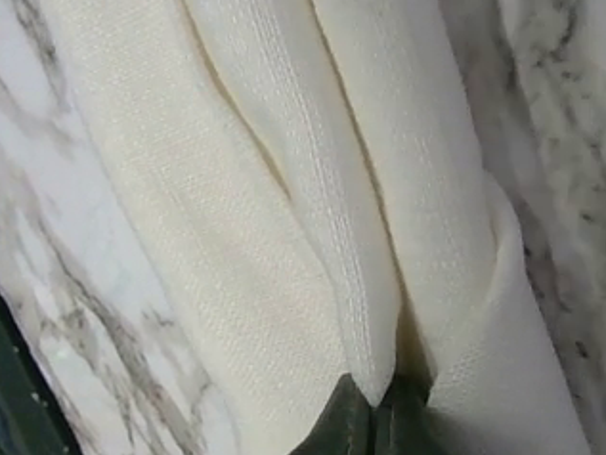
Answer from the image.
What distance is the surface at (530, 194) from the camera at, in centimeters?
roughly 11.6cm
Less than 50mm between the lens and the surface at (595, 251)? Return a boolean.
false
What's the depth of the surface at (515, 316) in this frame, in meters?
roughly 0.116m
